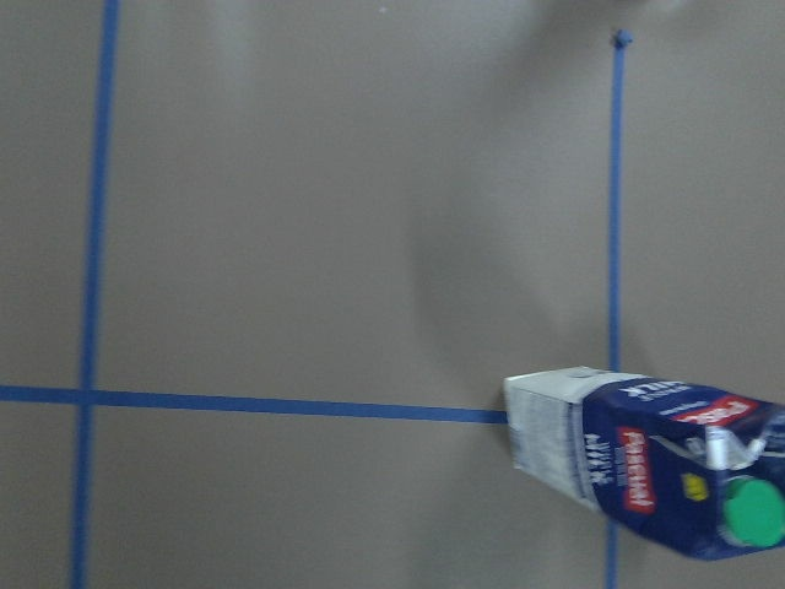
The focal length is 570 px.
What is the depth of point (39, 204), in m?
0.38
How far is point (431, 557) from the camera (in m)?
0.43
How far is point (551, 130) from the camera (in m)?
0.47
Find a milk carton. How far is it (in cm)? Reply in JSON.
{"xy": [651, 460], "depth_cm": 28.4}
